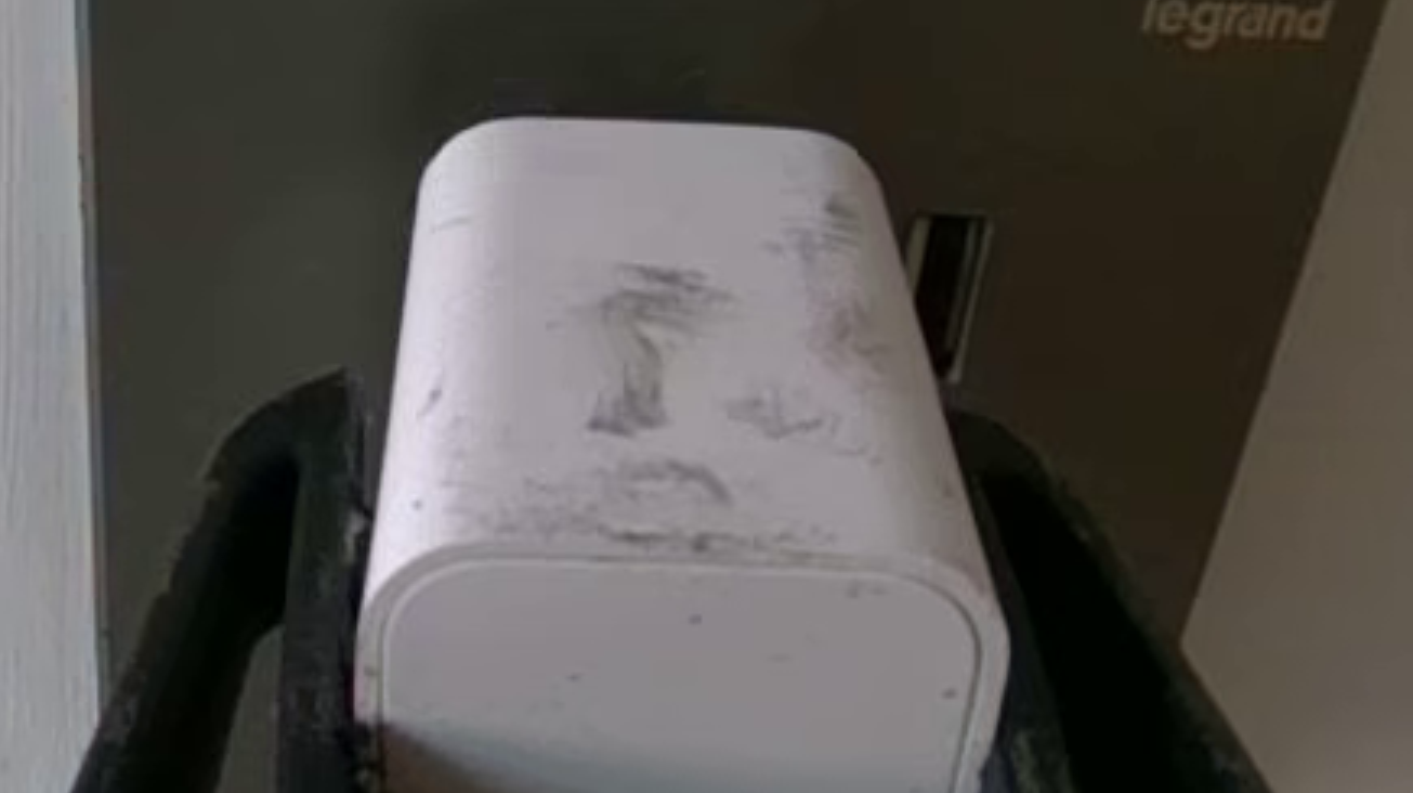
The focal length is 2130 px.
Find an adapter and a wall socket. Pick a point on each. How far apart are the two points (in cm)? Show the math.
Adapter: pixel (667, 719), depth: about 10.0 cm
Wall socket: pixel (1161, 160), depth: about 14.8 cm
Difference across the image: about 5.3 cm
Depth difference = 14.8 - 10.0 = 4.8 cm
Total distance = sqrt(difference across the image^2 + depth difference^2) = sqrt(5.3^2 + 4.8^2) = 7.2 cm
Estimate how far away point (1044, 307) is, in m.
0.154
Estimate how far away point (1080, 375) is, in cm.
15.7
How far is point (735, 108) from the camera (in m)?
0.145
